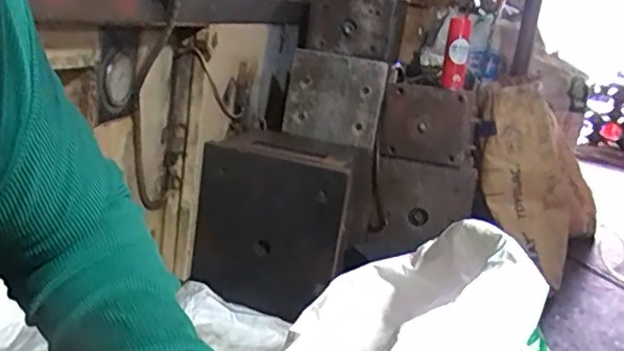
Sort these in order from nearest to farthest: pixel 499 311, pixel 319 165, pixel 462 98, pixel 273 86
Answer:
pixel 499 311 → pixel 319 165 → pixel 462 98 → pixel 273 86

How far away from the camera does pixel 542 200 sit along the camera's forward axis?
202.1cm

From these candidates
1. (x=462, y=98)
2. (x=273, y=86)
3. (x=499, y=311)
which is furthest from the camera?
(x=273, y=86)

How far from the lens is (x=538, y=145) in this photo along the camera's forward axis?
2.019 meters

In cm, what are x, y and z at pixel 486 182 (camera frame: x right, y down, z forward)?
(56.7, 2.2, 204.1)

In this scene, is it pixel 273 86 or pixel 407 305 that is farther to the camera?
pixel 273 86

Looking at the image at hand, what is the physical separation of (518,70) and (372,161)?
99.3 cm

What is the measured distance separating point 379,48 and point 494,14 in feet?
3.127

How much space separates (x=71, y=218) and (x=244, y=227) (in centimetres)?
114.7

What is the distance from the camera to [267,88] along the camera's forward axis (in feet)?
6.433

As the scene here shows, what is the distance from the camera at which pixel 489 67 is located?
98.90 inches

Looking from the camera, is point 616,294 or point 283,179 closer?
point 283,179

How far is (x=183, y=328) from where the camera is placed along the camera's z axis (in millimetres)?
346

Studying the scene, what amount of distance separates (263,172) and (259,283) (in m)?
0.262

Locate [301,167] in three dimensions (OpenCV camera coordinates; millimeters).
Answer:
(-25, -18, 1458)

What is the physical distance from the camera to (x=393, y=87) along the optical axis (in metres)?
1.819

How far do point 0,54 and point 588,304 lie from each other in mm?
2082

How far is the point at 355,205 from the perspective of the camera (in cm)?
177.1

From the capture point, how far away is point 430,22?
9.377ft

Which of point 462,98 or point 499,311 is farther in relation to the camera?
point 462,98

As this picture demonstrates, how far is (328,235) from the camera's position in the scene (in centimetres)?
144.1

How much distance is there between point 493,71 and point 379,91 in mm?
1013

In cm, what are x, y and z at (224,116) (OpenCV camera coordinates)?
(-21.6, -14.6, 155.8)
